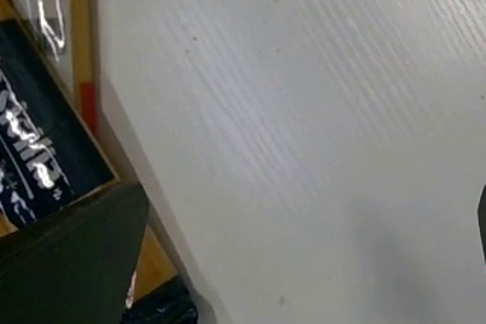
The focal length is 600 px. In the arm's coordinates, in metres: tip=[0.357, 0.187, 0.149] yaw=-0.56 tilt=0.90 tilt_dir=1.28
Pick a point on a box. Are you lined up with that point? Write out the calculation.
Box: at (3, 124)
Where the gripper would land if it went straight down: (413, 158)
Offset right in the image ≈ -0.205 m
Offset up in the image ≈ 0.015 m
Image right, in the arm's axes = (cos(yaw), sin(yaw)) = (cos(-0.56), sin(-0.56)) = (0.847, -0.531)
Image up, in the arm's axes = (-sin(yaw), cos(yaw)) = (0.531, 0.847)
Move = offset right * image right + offset up * image up = -0.205 * (0.847, -0.531) + 0.015 * (0.531, 0.847) = (-0.166, 0.122) m
Goal = tip + move = (0.357, 0.187) + (-0.166, 0.122) = (0.191, 0.309) m
Length of the move = sqrt((-0.166)^2 + 0.122^2) = 0.206 m
Lined up (within 0.02 m)? 0.206 >= 0.02, so no
